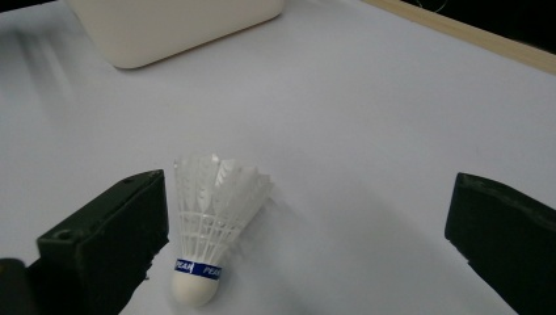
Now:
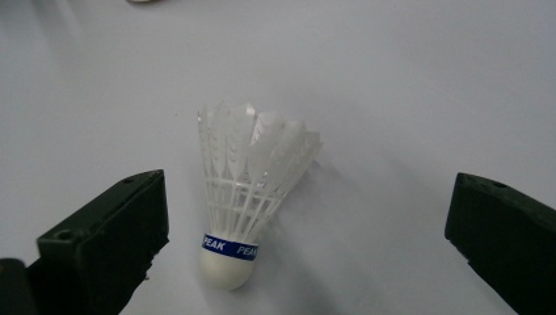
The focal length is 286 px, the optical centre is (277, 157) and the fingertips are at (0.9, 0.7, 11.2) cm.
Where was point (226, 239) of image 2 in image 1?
[195, 261]
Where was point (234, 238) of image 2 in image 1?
[202, 260]
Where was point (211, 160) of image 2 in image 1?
[184, 198]
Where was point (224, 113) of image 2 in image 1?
[195, 161]
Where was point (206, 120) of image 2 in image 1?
[181, 166]
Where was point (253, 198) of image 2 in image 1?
[217, 227]
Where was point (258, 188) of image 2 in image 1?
[221, 219]
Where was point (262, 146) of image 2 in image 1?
[224, 185]
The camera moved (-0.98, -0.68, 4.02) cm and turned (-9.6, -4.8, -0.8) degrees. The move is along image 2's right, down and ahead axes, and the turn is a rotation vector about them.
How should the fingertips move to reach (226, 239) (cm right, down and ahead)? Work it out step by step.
Match in image 1: (195, 261)
Lens distortion: small
Without the rotation = (195, 261) rotated by (9.6, 4.8, 0.8) degrees = (222, 207)
Disparity in y = 207 − 239 = -32 px
Pixels from centre = 207 − 157 = 50 px
Depth = (focal length × move down − pixels from centre × move ahead) ÷ disparity = (286 × (-0.68) − 50 × 4.02) ÷ (-32) = (-194.48 − 201) ÷ (-32) = -395.48 ÷ (-32) = 12.4 cm
Right of the camera = (x − centre x) × depth ÷ focal length = (226 − 277) × 12.4 ÷ 286 = -2.2 cm
Down from the camera = (y − centre y) × depth ÷ focal length = (239 − 157) × 12.4 ÷ 286 = 3.6 cm
From the fingertips = (right, down, depth) − fingertips = (-2.2, 3.6, 12.4) − (0.9, 0.7, 11.2) = (-3.1, 2.9, 1.2) cm
Would closing now pinch that exact spot? no
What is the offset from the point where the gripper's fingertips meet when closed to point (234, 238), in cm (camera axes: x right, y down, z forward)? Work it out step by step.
Match in image 1: (202, 260)
Lens distortion: small
Without the rotation = (202, 260) rotated by (9.6, 4.8, 0.8) degrees = (229, 206)
Disparity in y = 206 − 238 = -32 px
Pixels from centre = 206 − 157 = 49 px
Depth = (focal length × move down − pixels from centre × move ahead) ÷ disparity = (286 × (-0.68) − 49 × 4.02) ÷ (-32) = (-194.48 − 196.98) ÷ (-32) = -391.46 ÷ (-32) = 12.2 cm
Right of the camera = (x − centre x) × depth ÷ focal length = (234 − 277) × 12.2 ÷ 286 = -1.8 cm
Down from the camera = (y − centre y) × depth ÷ focal length = (238 − 157) × 12.2 ÷ 286 = 3.5 cm
From the fingertips = (right, down, depth) − fingertips = (-1.8, 3.5, 12.2) − (0.9, 0.7, 11.2) = (-2.7, 2.8, 1.0) cm
Would closing now pinch that exact spot? no
